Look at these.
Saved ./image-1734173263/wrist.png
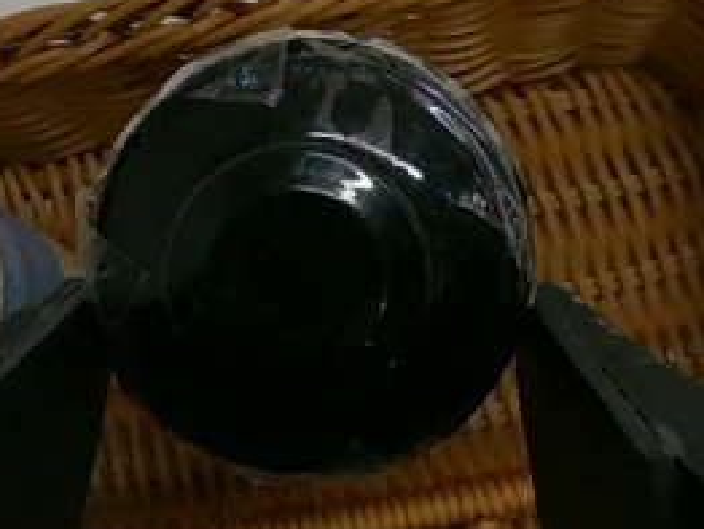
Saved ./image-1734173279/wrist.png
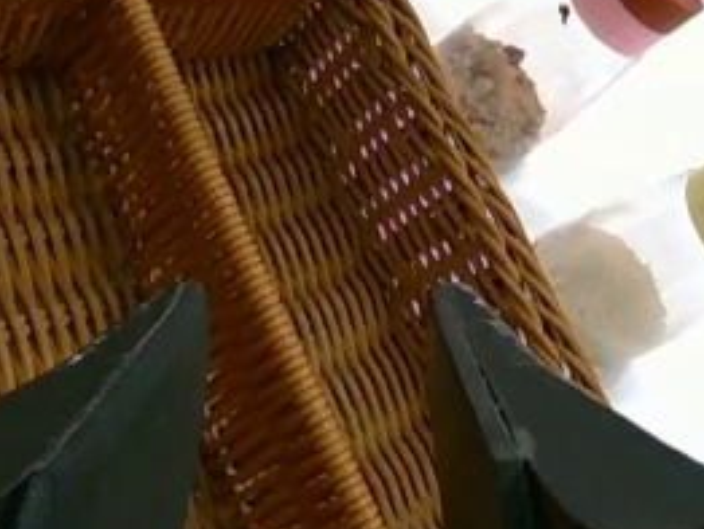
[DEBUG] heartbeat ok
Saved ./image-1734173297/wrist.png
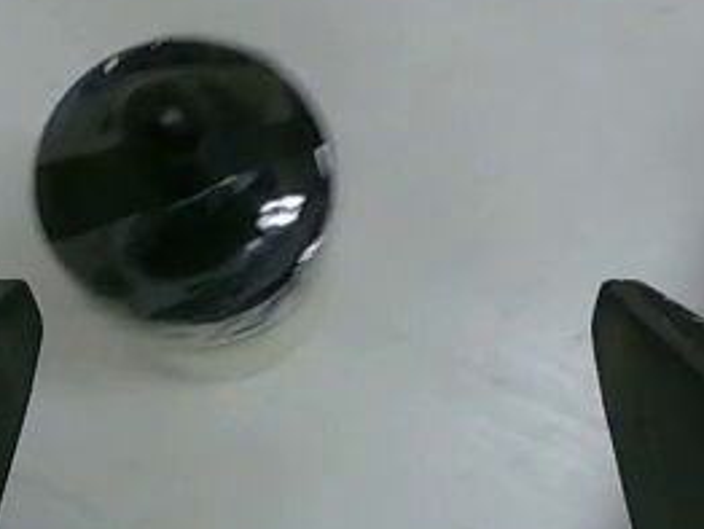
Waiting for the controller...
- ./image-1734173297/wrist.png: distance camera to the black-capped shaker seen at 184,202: 20.8 centimetres
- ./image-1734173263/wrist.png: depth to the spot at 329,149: 11.7 centimetres
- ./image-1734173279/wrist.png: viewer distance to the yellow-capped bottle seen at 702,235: 37.7 centimetres
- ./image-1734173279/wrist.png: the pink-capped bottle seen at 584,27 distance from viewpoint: 39.2 centimetres
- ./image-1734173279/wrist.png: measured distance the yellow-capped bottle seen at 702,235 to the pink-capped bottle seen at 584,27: 8.9 centimetres
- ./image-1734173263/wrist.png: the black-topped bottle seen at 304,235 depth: 11.6 centimetres
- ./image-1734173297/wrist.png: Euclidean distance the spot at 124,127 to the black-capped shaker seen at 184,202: 1.9 centimetres
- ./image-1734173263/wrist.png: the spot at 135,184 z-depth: 12.2 centimetres
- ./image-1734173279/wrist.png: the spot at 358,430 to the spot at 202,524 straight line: 6.5 centimetres
